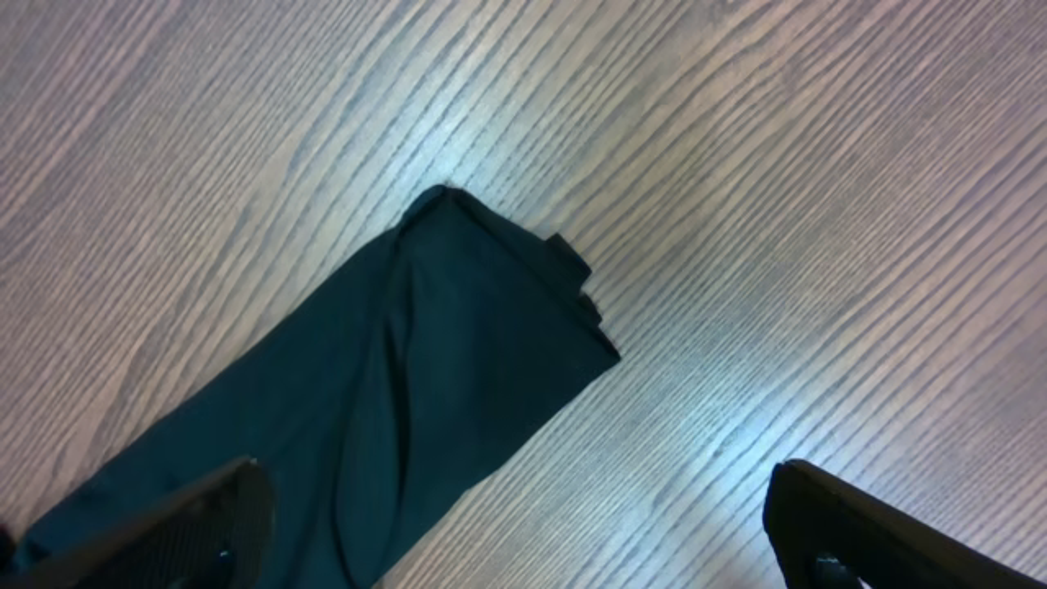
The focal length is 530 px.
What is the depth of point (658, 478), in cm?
31.0
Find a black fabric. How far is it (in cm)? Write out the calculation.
Position in the image: (437, 349)
Opposite edges: (246, 353), (410, 546)
Apparent size = sqrt((410 - 246)**2 + (546 - 353)**2) = 253 px
True size ~ 15.0 cm
Depth = focal length * true size / apparent size = 530 * 15.0 / 253 = 31.4 cm
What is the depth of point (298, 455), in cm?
31.1
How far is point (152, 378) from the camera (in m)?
0.309
